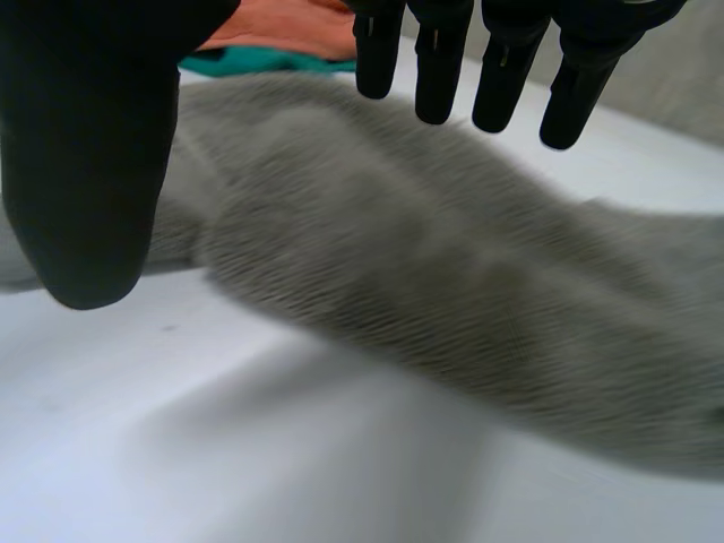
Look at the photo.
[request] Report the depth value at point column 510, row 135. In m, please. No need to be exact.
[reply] approximately 0.47 metres
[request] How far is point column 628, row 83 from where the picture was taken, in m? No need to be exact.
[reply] approximately 0.61 metres
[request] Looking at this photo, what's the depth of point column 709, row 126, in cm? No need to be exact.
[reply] approximately 56 centimetres
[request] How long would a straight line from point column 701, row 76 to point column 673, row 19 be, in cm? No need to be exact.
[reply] approximately 8 centimetres
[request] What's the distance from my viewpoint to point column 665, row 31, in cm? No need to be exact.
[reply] approximately 56 centimetres
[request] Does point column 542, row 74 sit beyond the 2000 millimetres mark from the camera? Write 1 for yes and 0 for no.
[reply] 0
